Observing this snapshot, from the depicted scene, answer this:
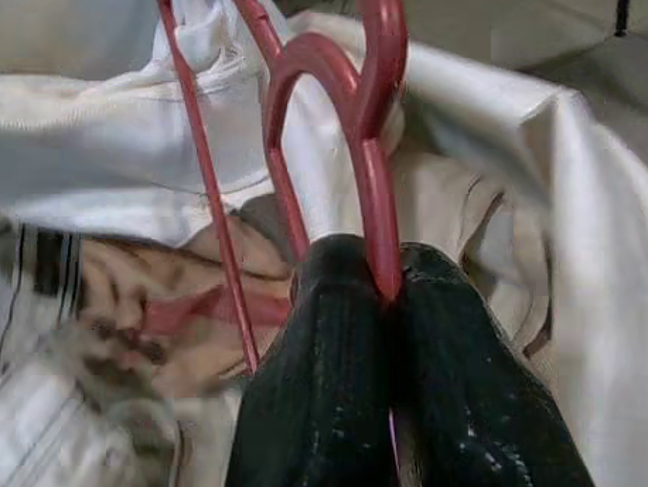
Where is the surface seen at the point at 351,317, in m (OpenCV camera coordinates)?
(0.003, 0.009, 0.071)

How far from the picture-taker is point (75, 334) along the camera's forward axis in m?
0.283

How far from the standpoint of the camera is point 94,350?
278 mm

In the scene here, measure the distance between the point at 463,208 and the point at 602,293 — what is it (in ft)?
0.412

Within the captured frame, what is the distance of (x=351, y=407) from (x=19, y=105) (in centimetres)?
20.6

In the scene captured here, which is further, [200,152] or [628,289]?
[200,152]

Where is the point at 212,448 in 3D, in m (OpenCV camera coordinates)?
(-0.052, 0.095, 0.271)

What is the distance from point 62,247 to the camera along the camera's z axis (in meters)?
0.338

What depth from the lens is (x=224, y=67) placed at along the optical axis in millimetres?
232

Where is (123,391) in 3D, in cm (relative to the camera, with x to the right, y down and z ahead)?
(-9.4, 7.0, 27.3)

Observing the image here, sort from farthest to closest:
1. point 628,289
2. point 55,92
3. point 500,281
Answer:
point 500,281
point 55,92
point 628,289

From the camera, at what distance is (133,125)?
0.235 metres

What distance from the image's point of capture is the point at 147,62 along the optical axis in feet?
0.782

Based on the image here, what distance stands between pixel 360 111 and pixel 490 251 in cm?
21.5

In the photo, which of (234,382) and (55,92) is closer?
(55,92)

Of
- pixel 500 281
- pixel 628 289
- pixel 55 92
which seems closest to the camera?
pixel 628 289

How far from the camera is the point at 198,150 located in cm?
24.2

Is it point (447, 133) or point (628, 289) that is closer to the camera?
point (628, 289)

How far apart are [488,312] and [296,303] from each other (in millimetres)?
26

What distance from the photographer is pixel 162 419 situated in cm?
27.1

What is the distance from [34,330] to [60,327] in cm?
2.5

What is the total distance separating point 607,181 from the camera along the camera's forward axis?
18.3 centimetres

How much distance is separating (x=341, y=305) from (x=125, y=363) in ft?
0.764
